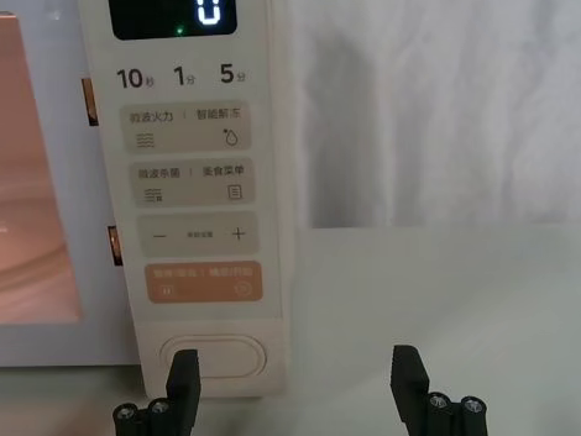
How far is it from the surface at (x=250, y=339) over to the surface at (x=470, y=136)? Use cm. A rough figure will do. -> Looks like 41 centimeters.
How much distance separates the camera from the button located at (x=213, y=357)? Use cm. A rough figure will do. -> Roughly 26 centimeters from the viewpoint.
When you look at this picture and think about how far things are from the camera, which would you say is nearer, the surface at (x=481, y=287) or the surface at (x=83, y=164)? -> Going with the surface at (x=83, y=164).
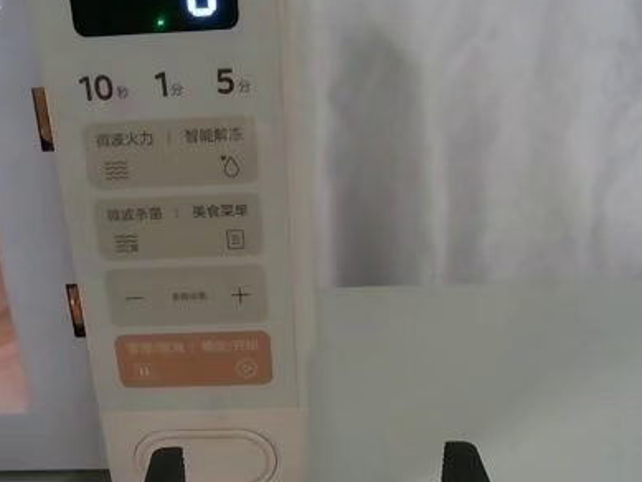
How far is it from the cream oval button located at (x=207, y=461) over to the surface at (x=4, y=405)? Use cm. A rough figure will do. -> Looks like 10 centimeters.
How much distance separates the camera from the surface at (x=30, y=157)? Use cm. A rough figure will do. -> Roughly 21 centimeters from the viewpoint.
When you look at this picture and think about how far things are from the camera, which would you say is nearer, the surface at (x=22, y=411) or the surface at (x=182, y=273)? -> Going with the surface at (x=182, y=273).
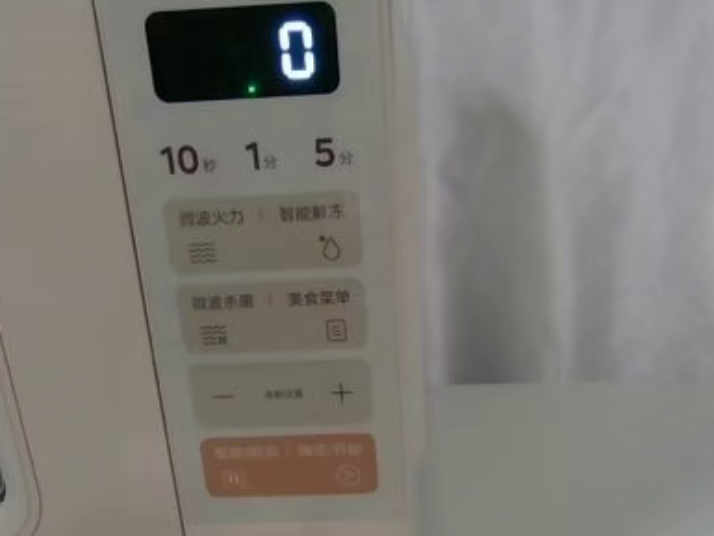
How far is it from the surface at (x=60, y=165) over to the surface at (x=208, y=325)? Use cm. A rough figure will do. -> Looks like 6 centimeters.
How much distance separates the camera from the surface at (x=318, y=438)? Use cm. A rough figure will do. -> Roughly 24 centimeters from the viewpoint.
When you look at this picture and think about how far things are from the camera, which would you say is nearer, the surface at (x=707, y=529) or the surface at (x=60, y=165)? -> Going with the surface at (x=60, y=165).
